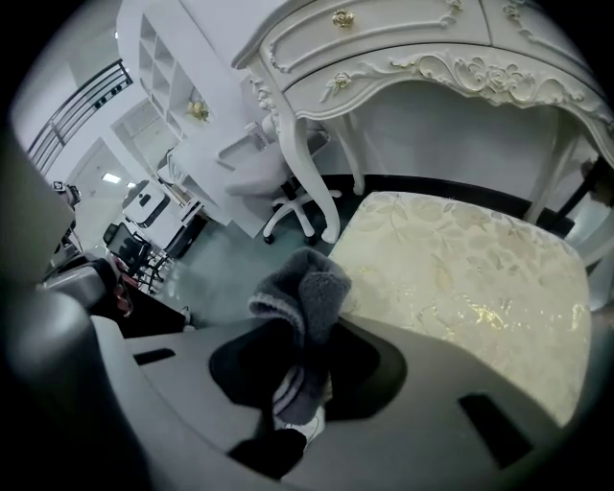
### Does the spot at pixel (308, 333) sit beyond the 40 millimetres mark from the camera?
Yes.

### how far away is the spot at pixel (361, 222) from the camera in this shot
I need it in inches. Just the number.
6.3

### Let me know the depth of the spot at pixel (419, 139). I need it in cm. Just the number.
45.3

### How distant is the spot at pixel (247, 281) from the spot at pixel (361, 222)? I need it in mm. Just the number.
859

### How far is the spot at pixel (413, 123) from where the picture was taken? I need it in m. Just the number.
0.418

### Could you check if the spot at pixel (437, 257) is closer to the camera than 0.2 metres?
Yes.

